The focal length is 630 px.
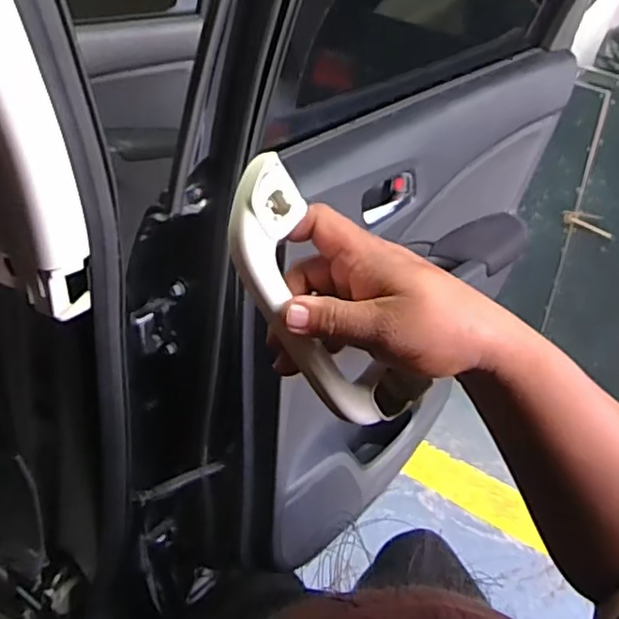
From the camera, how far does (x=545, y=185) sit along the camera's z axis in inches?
75.19

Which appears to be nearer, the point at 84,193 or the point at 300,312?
the point at 300,312

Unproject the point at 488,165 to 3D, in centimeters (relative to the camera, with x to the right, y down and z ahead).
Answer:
(29.4, -23.7, 104.5)

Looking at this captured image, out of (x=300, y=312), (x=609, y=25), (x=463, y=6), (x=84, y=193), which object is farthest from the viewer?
(x=463, y=6)

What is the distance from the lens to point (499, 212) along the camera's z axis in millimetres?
1132

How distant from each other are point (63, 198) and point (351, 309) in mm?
294

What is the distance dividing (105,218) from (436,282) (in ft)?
1.038

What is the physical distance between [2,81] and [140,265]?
290mm

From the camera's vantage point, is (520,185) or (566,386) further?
(520,185)

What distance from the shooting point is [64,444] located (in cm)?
73.1

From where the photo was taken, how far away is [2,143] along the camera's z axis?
46.8 cm

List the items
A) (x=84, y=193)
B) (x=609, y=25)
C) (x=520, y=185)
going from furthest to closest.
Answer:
(x=609, y=25) > (x=520, y=185) > (x=84, y=193)

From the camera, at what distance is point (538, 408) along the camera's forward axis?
0.391m

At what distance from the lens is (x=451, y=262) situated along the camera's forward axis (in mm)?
1018

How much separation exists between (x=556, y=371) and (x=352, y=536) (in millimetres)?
1328

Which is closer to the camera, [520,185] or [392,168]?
[392,168]

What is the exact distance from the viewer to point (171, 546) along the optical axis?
0.975 metres

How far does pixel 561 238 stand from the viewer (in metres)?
1.914

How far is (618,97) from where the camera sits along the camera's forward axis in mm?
1641

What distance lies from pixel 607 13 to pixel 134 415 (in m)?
1.624

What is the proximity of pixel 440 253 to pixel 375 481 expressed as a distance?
0.388 m

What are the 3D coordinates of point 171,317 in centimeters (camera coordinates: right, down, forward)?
(-16.7, 1.0, 76.5)

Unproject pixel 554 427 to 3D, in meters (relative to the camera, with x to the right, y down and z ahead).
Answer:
(0.153, 0.074, 0.396)
